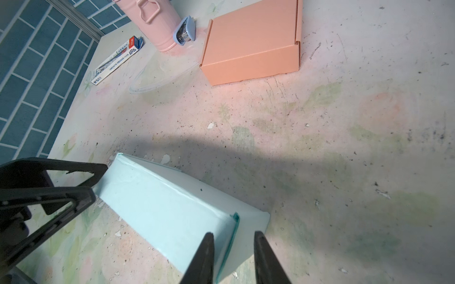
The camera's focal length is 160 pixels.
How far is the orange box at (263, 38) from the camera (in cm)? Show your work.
True size ≈ 15.2 cm
Endpoints: (203, 48), (301, 32)
Apparent size = √((301 − 203)² + (48 − 32)²) = 99 px
Depth = focal length × true size / apparent size = 160 × 15.2 / 99 = 24.6 cm
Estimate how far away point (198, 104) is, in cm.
29.7
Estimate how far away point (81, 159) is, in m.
0.402
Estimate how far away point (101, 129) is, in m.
0.411
